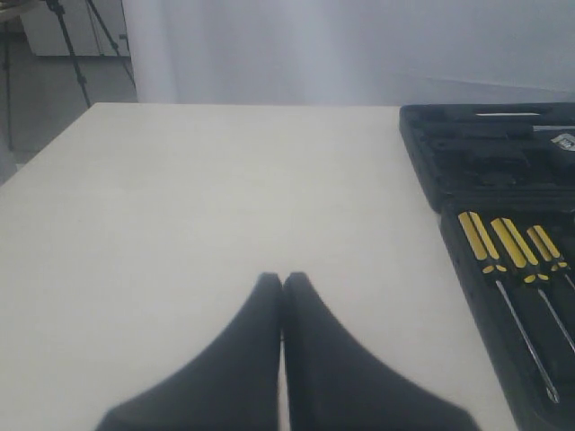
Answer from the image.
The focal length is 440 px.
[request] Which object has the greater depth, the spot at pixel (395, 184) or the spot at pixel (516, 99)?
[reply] the spot at pixel (516, 99)
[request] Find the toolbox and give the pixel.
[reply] (485, 162)
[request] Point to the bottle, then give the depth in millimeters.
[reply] not in the image
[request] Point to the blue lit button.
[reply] not found
